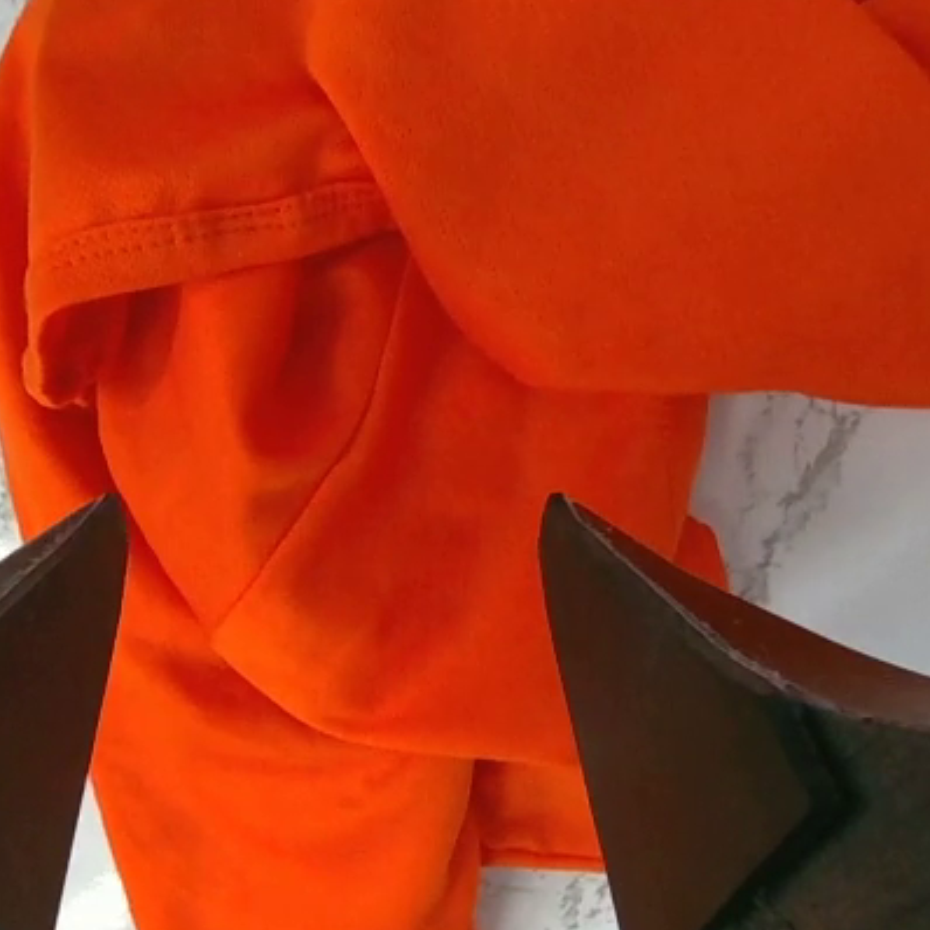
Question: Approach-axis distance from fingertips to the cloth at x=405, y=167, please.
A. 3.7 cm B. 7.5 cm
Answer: B. 7.5 cm

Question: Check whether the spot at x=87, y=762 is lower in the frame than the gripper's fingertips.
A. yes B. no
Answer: A. yes

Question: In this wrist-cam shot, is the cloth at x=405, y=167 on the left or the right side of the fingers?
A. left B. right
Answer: B. right

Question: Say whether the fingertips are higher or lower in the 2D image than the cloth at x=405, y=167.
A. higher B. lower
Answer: B. lower

